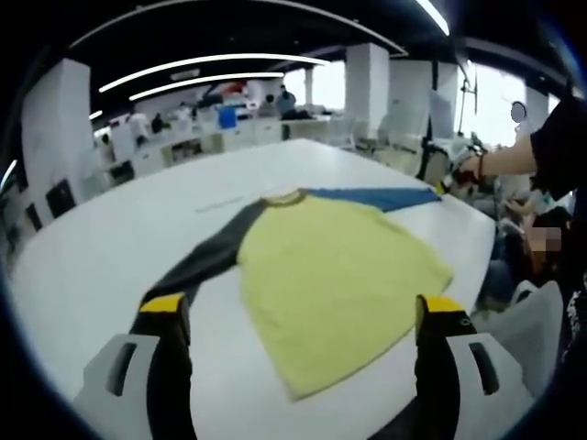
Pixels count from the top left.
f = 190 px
Is the point at (459,173) at a shallower depth than the point at (404,191)? True or false? -> true
In terms of distance from the camera, by what margin does the point at (340,56) exceed the point at (237,212)? Answer in centimetres. Round it. -> 363 cm
Find how much deeper the point at (160,155) is than the point at (389,206) in this image. Answer in centimetres. Round it. -> 124 cm
What depth does the camera see the point at (249,106) at? Answer in centimetres. Round it. -> 476 cm
